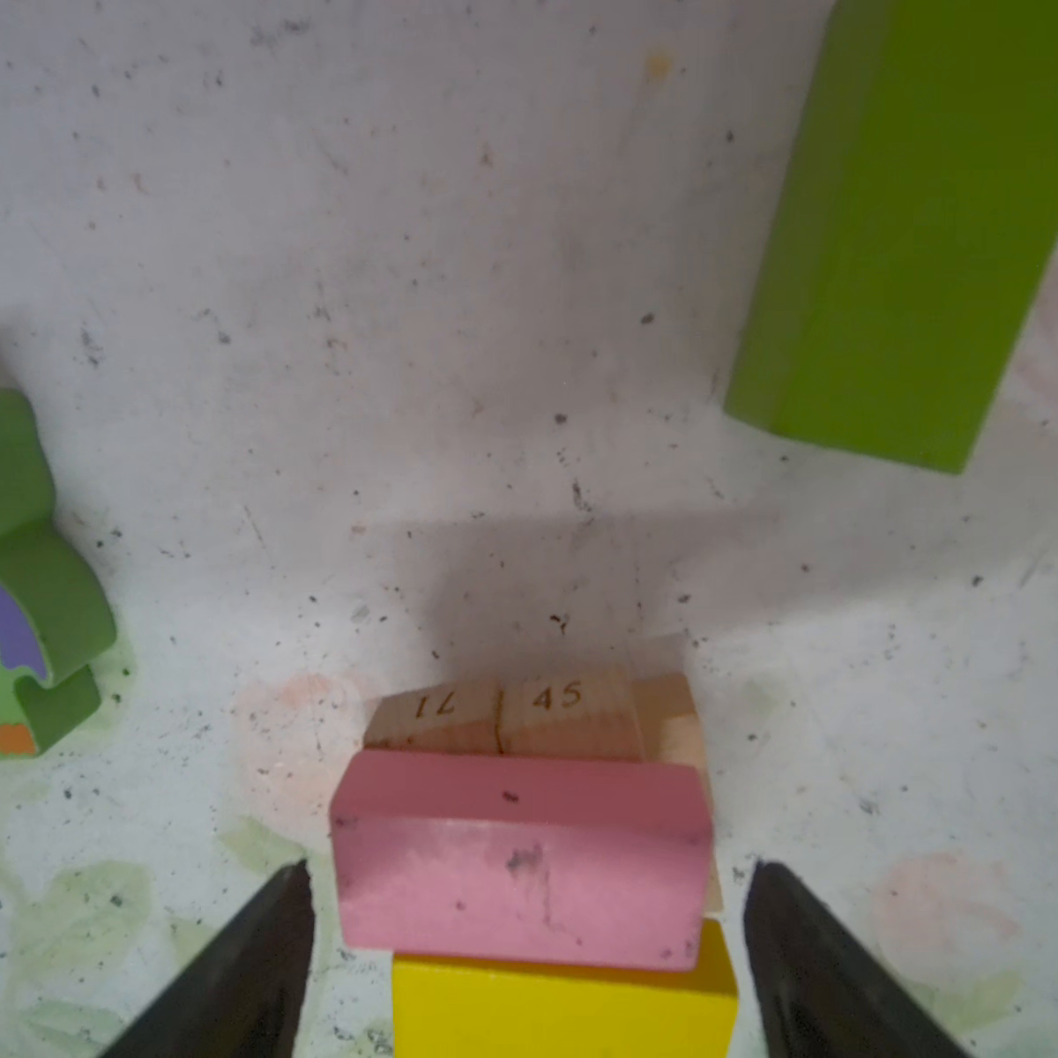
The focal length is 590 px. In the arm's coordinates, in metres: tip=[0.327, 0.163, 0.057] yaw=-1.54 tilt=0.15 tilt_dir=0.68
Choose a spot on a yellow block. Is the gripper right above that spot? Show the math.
Yellow block: pixel (562, 1007)
Where the gripper would land: (524, 890)
Error right in the picture ≈ 0.006 m
Error up in the picture ≈ -0.025 m
Picture right, in the arm's axes = (cos(yaw), sin(yaw)) = (cos(-1.54), sin(-1.54)) = (0.031, -1.000)
Picture up, in the arm's axes = (-sin(yaw), cos(yaw)) = (1.000, 0.031)
Move = error right × picture right + error up × picture up = 0.006 × (0.031, -1.000) + (-0.025) × (1.000, 0.031) = (-0.025, -0.007) m
Target = tip + move = (0.327, 0.163) + (-0.025, -0.007) = (0.302, 0.156) m
Distance to move = √((-0.025)² + (-0.007)²) = 0.026 m
Lined up (within 0.02 m)? 0.026 ≥ 0.02, so no
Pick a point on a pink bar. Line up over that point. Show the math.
Pink bar: pixel (522, 853)
Where the gripper would land: (524, 890)
Error right in the picture ≈ -0.001 m
Error up in the picture ≈ 0.007 m
Picture right, in the arm's axes = (cos(yaw), sin(yaw)) = (cos(-1.54), sin(-1.54)) = (0.031, -1.000)
Picture up, in the arm's axes = (-sin(yaw), cos(yaw)) = (1.000, 0.031)
Move = error right × picture right + error up × picture up = -0.001 × (0.031, -1.000) + 0.007 × (1.000, 0.031) = (0.007, 0.001) m
Target = tip + move = (0.327, 0.163) + (0.007, 0.001) = (0.334, 0.164) m
Distance to move = √(0.007² + 0.001²) = 0.007 m
Lined up to begin with (within 0.02 m)? 0.007 < 0.02, so yes
